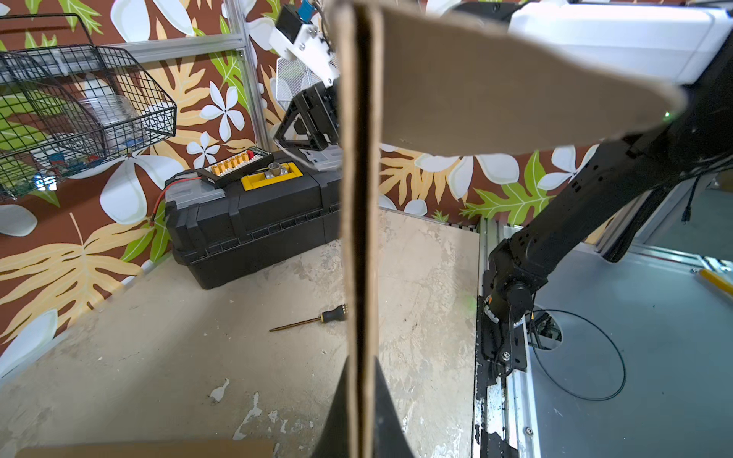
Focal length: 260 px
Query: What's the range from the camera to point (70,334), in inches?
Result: 18.7 in
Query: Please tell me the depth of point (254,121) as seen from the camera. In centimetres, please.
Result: 84.0 cm
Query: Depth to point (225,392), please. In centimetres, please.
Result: 40.5 cm
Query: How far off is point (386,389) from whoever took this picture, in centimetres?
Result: 7.6 cm
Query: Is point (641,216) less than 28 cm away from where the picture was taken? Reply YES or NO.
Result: NO
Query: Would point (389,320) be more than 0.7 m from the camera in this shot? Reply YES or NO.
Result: NO
